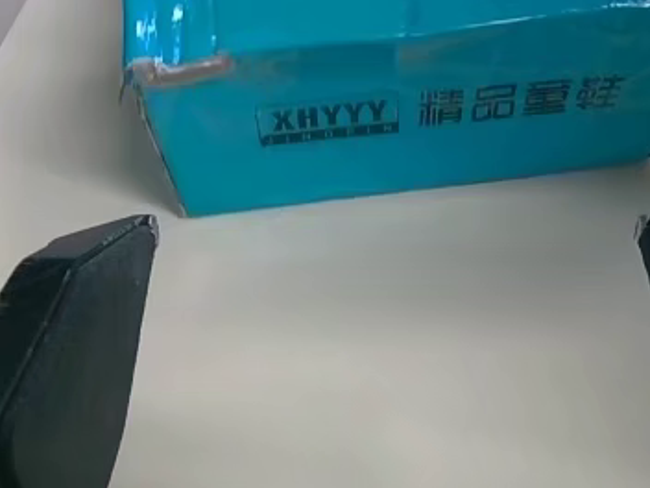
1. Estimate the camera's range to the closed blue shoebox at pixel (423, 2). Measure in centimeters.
23.5 centimeters
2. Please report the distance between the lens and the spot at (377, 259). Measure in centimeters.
28.2 centimeters
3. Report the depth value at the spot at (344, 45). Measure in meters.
0.232 meters
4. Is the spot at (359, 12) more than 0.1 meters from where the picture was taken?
yes
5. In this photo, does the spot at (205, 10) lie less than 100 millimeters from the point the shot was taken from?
no
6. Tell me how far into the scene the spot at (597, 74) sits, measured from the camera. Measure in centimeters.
25.1 centimeters
